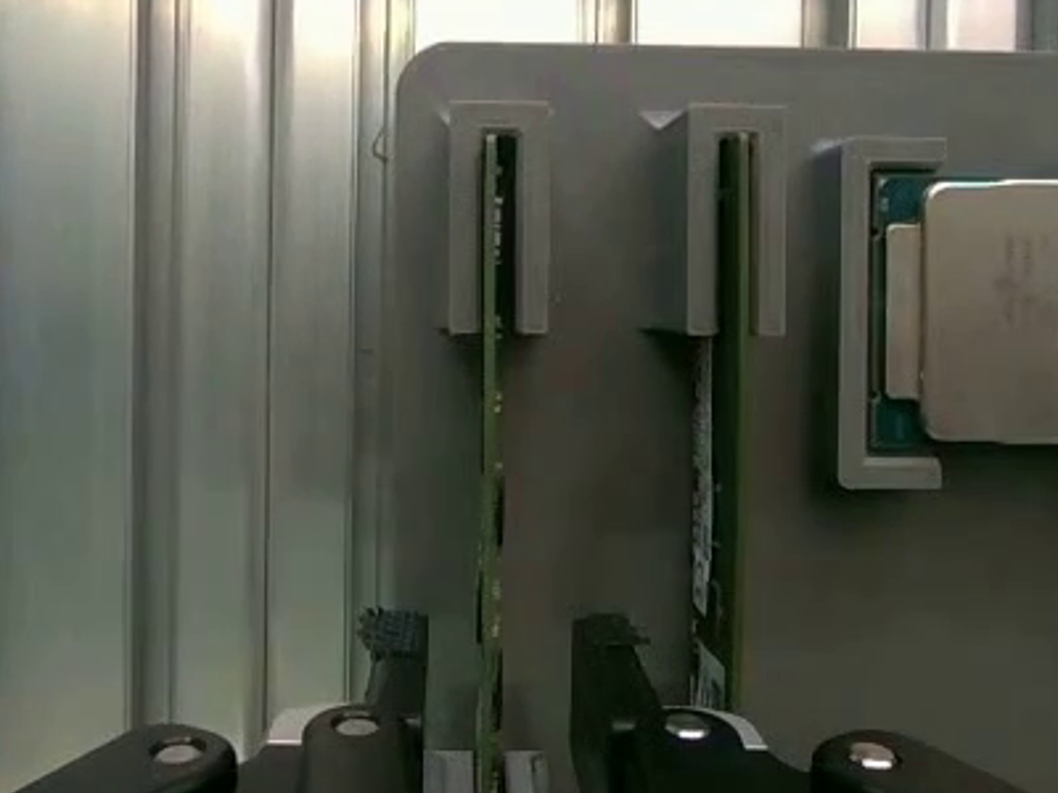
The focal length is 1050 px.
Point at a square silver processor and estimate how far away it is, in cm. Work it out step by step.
Position in the image: (1032, 344)
Opposite edges: (1035, 181), (1035, 442)
Span in pixels = 442 − 181 = 261 px
Physical span ≈ 4.3 cm
Depth = focal length × physical span / span in pixels = 1050 × 4.3 / 261 = 17.3 cm
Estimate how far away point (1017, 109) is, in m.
0.18
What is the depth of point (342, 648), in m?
0.19
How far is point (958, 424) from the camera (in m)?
0.17
